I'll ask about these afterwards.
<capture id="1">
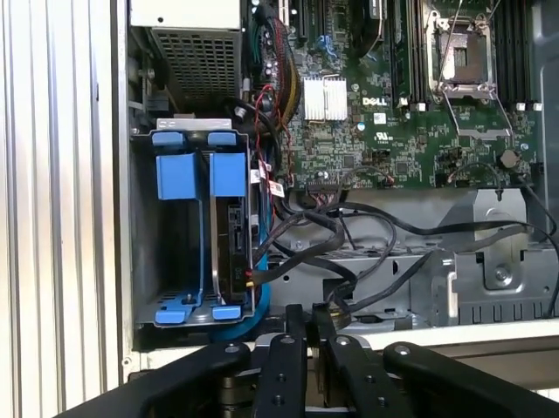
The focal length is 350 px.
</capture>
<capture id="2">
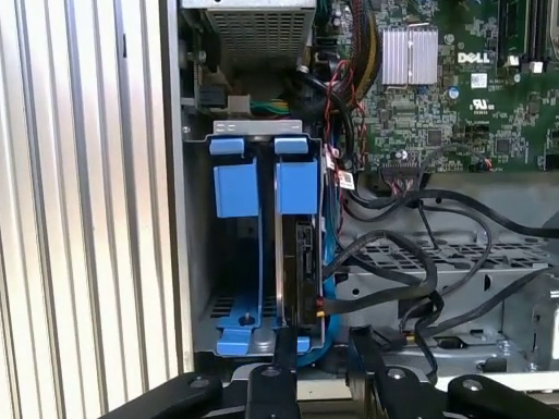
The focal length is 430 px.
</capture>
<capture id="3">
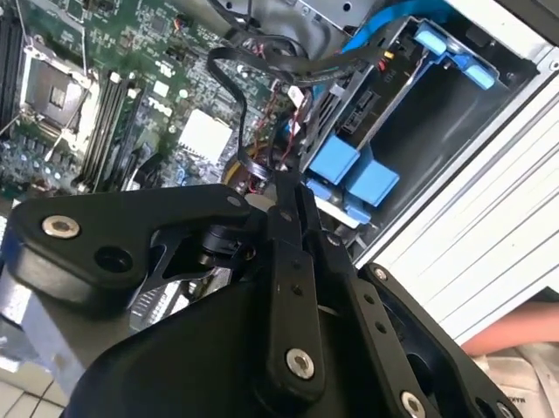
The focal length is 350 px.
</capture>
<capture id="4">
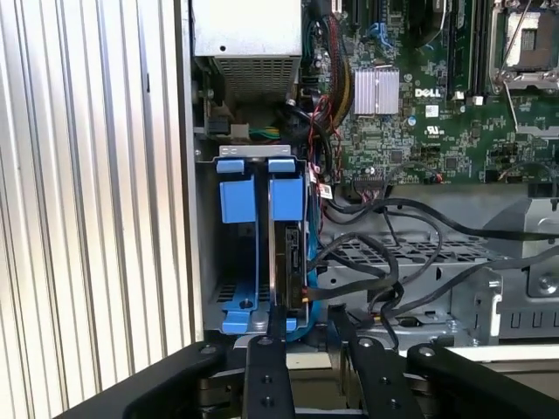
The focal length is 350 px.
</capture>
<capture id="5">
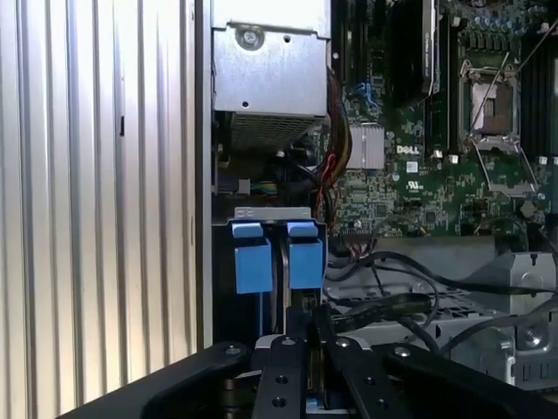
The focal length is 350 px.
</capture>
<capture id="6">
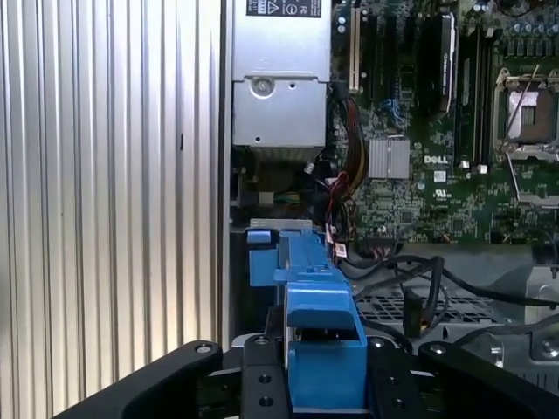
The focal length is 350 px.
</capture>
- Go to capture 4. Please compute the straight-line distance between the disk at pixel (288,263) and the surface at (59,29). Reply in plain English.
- The distance separating the disk at pixel (288,263) and the surface at (59,29) is roughly 33.6 centimeters.
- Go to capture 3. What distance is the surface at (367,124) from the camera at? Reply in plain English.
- The distance between the lens and the surface at (367,124) is 20.7 centimeters.
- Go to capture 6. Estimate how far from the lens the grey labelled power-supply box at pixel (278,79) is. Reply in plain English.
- The image puts the grey labelled power-supply box at pixel (278,79) at a depth of 23.1 centimeters.
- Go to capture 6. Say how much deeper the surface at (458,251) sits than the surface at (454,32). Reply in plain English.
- The distance from the camera to the surface at (458,251) exceeds that to the surface at (454,32) by 9.3 centimeters.
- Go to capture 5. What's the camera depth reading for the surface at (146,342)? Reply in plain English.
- The surface at (146,342) appears at a camera distance of 32.9 centimeters.
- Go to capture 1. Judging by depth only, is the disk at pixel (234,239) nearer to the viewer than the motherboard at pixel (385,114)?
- Yes
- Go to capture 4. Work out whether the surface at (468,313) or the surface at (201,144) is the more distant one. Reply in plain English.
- Of the surface at (468,313) and the surface at (201,144), the one sitting further away is the surface at (468,313).
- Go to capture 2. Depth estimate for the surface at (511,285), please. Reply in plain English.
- The surface at (511,285) appears at a camera distance of 26.5 centimeters.
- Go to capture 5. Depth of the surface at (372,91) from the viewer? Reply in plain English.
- The z-distance from the camera to the surface at (372,91) is 35.2 centimeters.
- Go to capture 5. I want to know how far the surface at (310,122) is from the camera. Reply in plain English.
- The depth at the surface at (310,122) is 20.1 centimeters.
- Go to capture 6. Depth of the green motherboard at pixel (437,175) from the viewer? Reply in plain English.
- Seen from the camera, the green motherboard at pixel (437,175) lies at a depth of 38.0 centimeters.
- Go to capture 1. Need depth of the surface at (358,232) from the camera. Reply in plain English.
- Seen from the camera, the surface at (358,232) lies at a depth of 36.8 centimeters.
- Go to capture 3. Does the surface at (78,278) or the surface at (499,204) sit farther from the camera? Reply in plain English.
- Of the surface at (78,278) and the surface at (499,204), the one farther from the camera is the surface at (499,204).
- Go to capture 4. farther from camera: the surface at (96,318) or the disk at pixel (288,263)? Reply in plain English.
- When the surface at (96,318) and the disk at pixel (288,263) are compared by camera distance, the farther is the surface at (96,318).
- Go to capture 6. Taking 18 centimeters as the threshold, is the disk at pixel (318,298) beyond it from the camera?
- No
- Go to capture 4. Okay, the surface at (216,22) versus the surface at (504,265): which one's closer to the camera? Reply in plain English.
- Of the surface at (504,265) and the surface at (216,22), the one nearer the lens is the surface at (216,22).
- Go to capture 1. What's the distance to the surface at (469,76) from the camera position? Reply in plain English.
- The z-distance from the camera to the surface at (469,76) is 37.6 centimeters.
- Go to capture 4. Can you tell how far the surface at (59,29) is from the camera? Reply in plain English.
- The z-distance from the camera to the surface at (59,29) is 34.4 centimeters.
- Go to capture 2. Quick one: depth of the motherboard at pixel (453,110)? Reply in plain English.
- Judging by eye, the motherboard at pixel (453,110) is 35.0 centimeters from the camera.
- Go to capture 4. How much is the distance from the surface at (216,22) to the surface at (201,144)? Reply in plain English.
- distance from the surface at (216,22) to the surface at (201,144) is roughly 7.0 centimeters
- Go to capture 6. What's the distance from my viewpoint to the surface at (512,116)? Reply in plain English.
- Seen from the camera, the surface at (512,116) lies at a depth of 37.5 centimeters.
